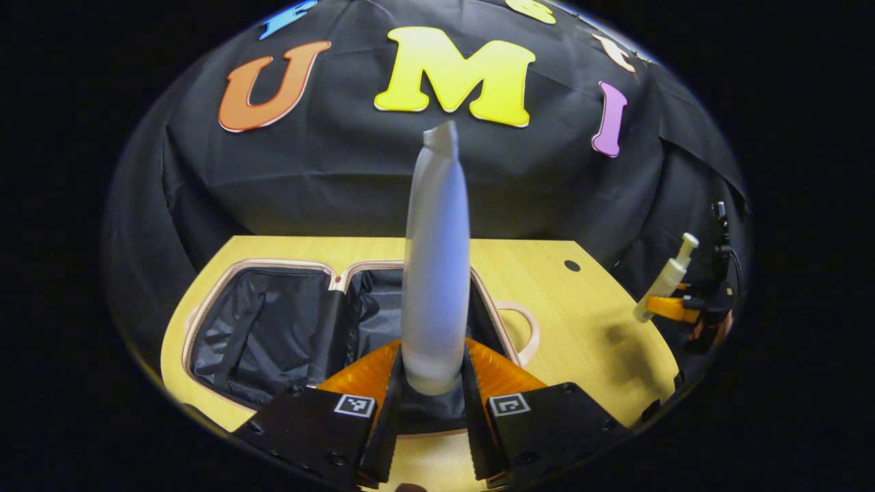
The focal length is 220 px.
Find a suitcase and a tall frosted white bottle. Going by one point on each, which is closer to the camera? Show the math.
Suitcase: at (273, 328), depth ≈ 21.2 cm
Tall frosted white bottle: at (436, 273), depth ≈ 8.7 cm
Comparison: 8.7 < 21.2
Closer to the camera: tall frosted white bottle
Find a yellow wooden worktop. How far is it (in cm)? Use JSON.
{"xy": [588, 321], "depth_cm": 35.1}
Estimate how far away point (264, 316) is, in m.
0.221
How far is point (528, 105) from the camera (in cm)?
36.2
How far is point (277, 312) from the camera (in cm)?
23.6
